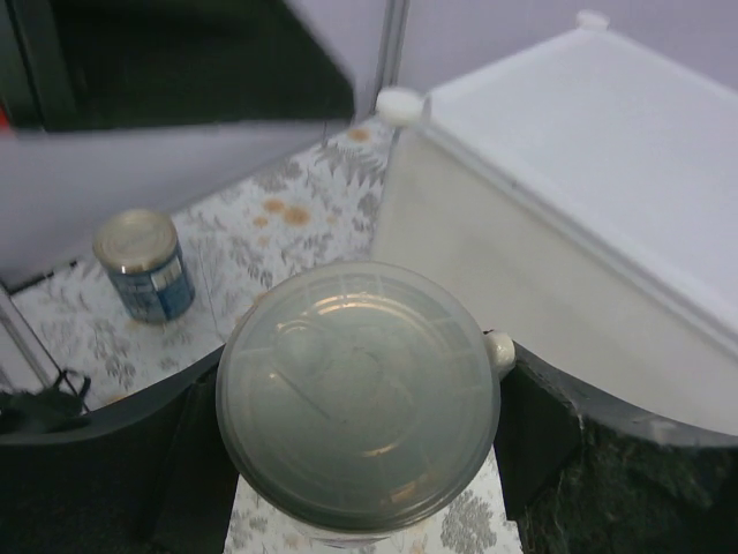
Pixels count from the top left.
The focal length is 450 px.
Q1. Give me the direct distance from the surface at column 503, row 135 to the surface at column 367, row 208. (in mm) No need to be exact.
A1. 396 mm

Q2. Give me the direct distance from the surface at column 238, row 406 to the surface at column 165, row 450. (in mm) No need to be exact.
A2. 18 mm

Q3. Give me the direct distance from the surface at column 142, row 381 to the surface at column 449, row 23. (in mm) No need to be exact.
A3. 714 mm

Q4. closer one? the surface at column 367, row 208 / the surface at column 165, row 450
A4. the surface at column 165, row 450

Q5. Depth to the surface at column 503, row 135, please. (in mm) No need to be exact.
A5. 331 mm

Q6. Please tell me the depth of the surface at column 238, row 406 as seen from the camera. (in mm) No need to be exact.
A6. 96 mm

